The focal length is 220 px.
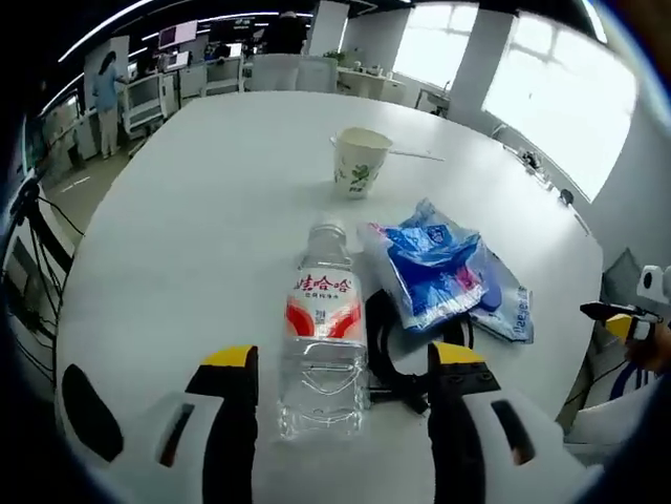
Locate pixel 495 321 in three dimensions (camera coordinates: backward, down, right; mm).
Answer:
(-191, 78, 167)

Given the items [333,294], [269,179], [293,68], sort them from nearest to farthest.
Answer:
[333,294] → [269,179] → [293,68]

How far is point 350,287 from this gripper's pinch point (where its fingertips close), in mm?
32

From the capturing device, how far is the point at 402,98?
278.7cm

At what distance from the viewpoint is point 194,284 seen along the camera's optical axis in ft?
0.55

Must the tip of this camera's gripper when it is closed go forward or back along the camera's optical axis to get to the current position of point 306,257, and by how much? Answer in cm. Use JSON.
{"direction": "forward", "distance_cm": 2.9}

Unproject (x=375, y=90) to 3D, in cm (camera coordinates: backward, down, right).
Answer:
(-273.1, -244.2, 50.4)

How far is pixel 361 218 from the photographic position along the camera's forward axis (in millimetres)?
267

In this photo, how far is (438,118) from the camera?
944mm

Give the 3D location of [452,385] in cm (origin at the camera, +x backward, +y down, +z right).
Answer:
(-6.3, 5.0, 4.0)

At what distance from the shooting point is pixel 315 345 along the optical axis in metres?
0.11

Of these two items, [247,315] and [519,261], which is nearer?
[247,315]

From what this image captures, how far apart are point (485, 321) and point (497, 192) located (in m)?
0.43

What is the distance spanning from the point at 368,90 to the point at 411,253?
3.76m

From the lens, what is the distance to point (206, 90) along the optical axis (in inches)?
61.07

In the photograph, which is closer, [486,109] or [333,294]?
[333,294]

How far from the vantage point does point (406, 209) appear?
0.30m

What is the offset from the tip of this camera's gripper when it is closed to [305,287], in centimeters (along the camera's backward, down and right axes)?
(-0.9, -2.8, -2.0)

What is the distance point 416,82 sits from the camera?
2.74m

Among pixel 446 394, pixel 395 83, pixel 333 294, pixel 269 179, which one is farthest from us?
pixel 395 83

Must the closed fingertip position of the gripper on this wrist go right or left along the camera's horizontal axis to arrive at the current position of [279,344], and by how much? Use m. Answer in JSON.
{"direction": "left", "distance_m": 0.047}

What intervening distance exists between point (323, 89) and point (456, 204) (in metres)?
0.98

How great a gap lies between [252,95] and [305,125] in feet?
1.41

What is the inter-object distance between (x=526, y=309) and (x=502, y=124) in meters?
1.84

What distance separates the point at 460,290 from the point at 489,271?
0.08 metres

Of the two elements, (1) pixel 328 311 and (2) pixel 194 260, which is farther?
(2) pixel 194 260

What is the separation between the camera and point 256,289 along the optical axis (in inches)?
7.12
